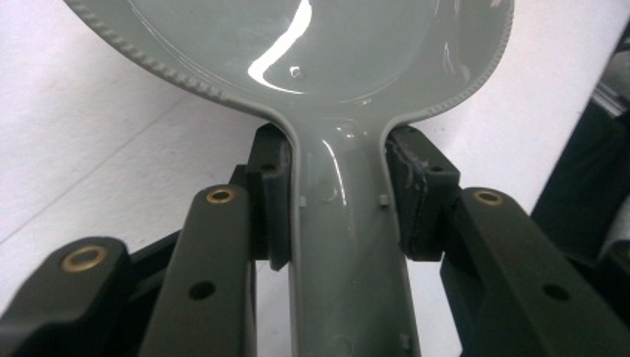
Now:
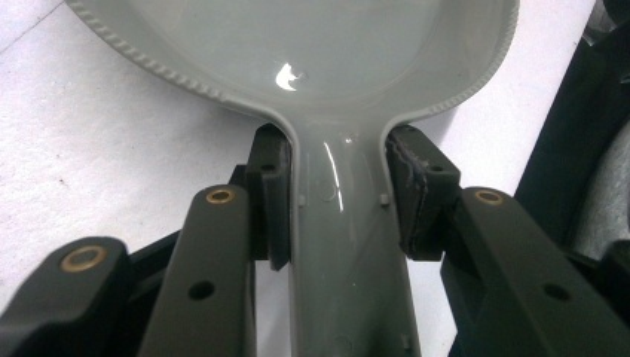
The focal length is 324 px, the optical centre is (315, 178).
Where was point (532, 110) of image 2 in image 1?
[542, 160]
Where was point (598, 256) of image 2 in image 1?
hidden
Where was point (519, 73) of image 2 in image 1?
[531, 132]
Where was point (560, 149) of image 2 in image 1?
[578, 201]
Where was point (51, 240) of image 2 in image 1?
hidden
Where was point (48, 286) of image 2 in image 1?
on the gripper
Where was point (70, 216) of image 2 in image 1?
hidden
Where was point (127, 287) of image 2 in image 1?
on the gripper
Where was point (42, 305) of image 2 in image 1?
on the gripper
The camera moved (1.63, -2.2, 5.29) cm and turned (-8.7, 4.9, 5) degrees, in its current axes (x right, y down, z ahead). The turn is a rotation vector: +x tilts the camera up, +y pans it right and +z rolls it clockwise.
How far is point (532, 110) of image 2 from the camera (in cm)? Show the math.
Match in image 1: (542, 160)
Lens distortion: small
Without the rotation = (542, 160) rotated by (8.7, -4.9, -5) degrees = (503, 94)
Parallax in x = 503 - 532 = -29 px
Pixels from centre = 503 - 315 = 188 px
Depth = (focal length * move right - pixels from centre * move ahead) / parallax = (324 * 1.63 - 188 * 5.29) / (-29) = (528.12 - 994.52) / (-29) = -466.4 / (-29) = 16.1 cm
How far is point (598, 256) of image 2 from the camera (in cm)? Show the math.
Match in image 1: hidden, so can't triangulate
Depth: about 21.8 cm
